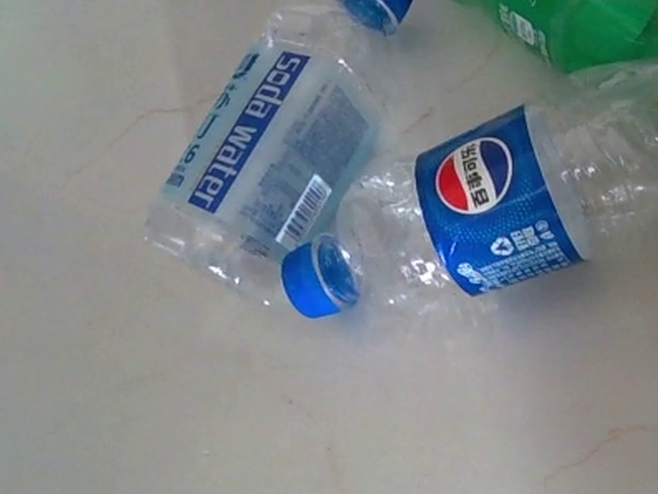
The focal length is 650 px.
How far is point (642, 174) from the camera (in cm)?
19.0
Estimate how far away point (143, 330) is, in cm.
32.2
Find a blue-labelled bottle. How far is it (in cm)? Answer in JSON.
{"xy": [261, 179], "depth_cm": 25.3}
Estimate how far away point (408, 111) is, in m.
0.30
